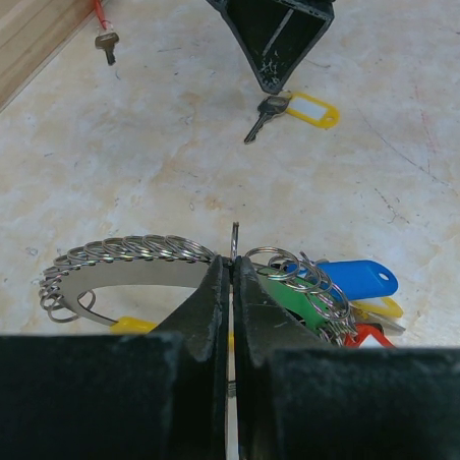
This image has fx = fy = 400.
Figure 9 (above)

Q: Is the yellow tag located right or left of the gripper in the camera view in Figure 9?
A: Right.
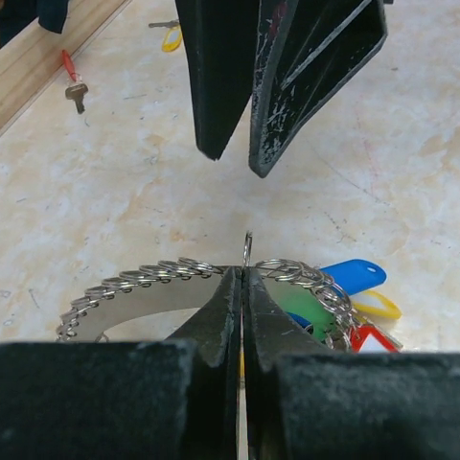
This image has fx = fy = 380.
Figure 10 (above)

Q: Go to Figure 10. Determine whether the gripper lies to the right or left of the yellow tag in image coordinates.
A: Left.
